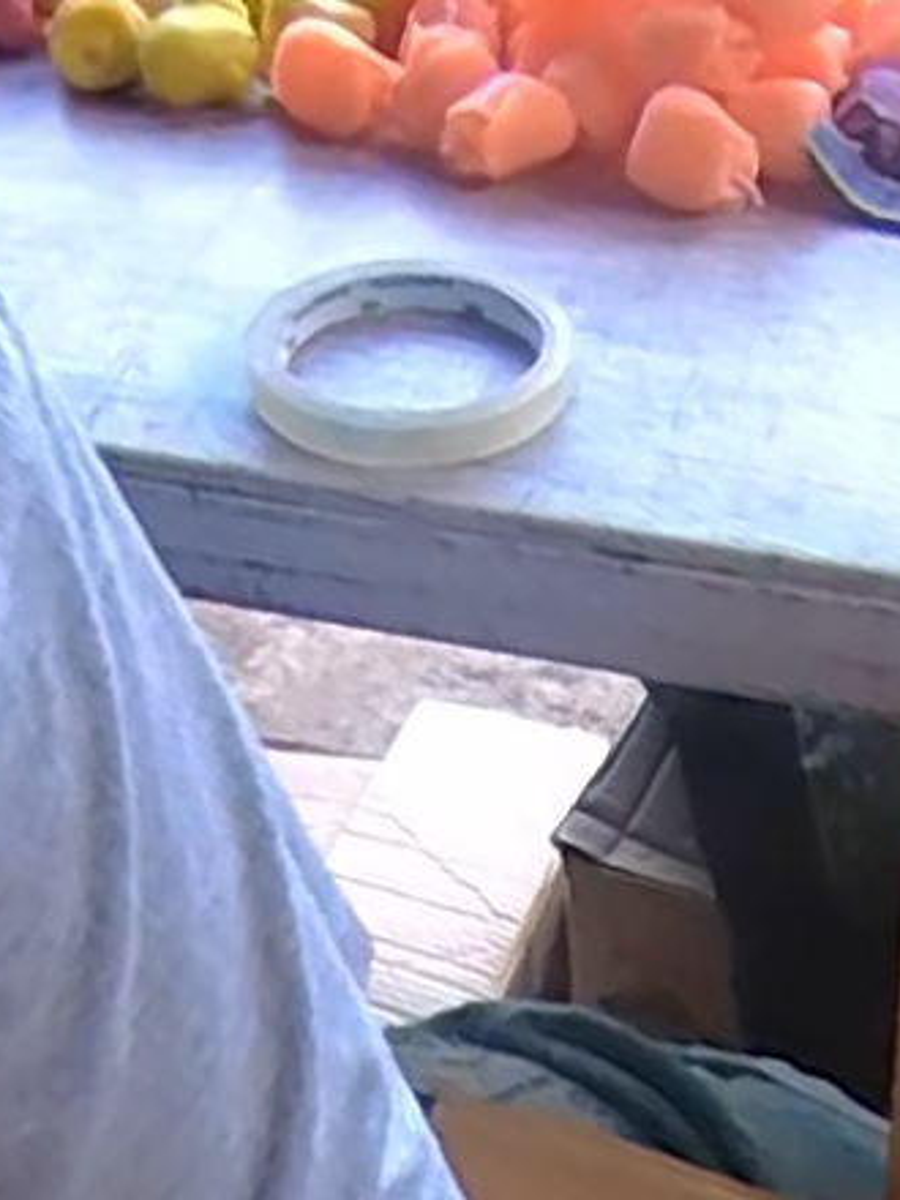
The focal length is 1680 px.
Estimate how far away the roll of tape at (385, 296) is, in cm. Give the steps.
Endpoints: (246, 364), (573, 364)
Real size: about 9.3 cm
Apparent size = 573 - 246 = 327 px
Depth = focal length * real size / apparent size = 1680 * 9.3 / 327 = 47.8 cm
